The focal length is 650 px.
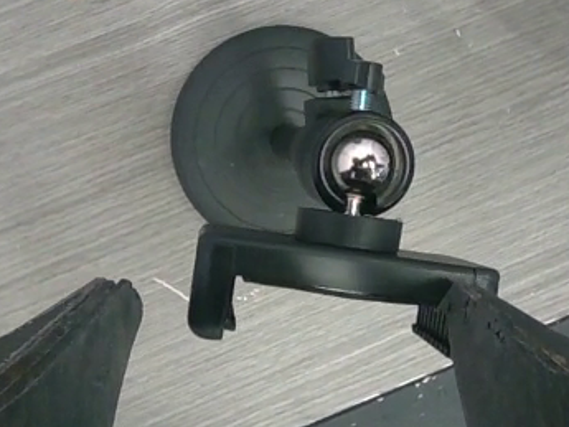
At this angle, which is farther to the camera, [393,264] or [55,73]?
[55,73]

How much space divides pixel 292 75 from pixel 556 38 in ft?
0.482

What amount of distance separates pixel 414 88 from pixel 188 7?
0.399 ft

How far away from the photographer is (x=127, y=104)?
0.322 meters

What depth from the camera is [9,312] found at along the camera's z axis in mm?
331

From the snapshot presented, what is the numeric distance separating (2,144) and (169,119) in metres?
0.081

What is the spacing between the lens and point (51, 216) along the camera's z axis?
32.6 centimetres

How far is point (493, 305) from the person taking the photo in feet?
0.397

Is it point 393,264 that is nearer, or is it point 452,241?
point 393,264

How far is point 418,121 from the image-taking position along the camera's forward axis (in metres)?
0.339

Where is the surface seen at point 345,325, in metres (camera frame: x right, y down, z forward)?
(0.033, 0.061, 0.353)

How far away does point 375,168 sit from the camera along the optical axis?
0.158 meters

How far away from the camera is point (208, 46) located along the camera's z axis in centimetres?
32.2

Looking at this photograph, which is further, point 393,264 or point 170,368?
point 170,368

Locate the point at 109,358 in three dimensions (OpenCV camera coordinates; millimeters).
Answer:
(-36, 29, 133)

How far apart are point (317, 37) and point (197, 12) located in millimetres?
60

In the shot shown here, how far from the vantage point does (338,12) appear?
12.84 inches

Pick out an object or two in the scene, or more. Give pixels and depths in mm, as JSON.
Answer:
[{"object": "stand", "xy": [319, 185], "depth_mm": 160}]
